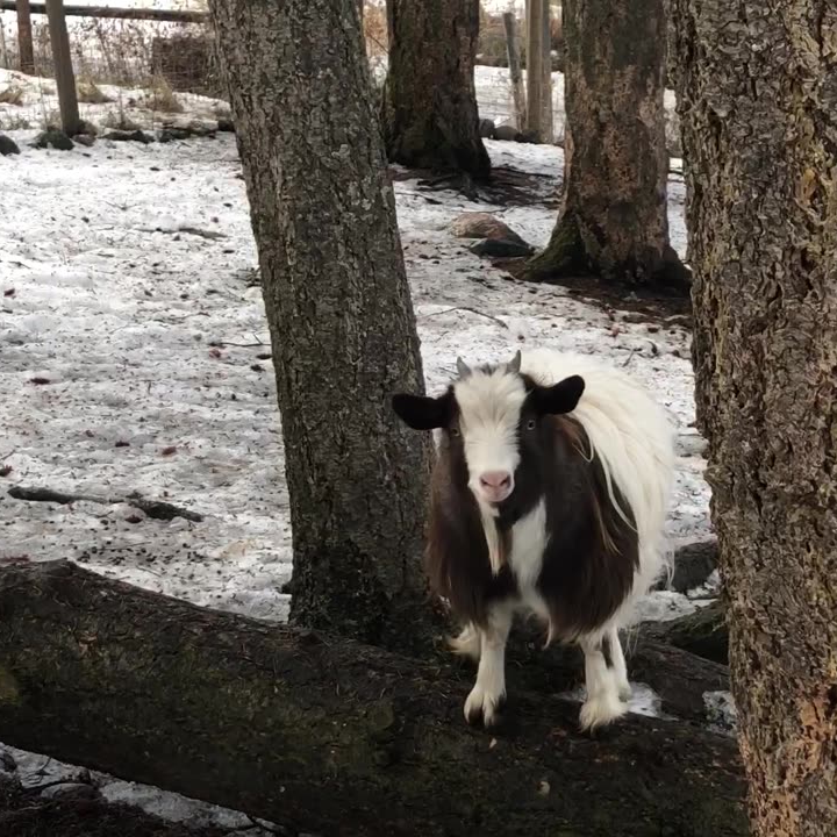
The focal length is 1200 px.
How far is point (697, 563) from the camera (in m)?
5.21
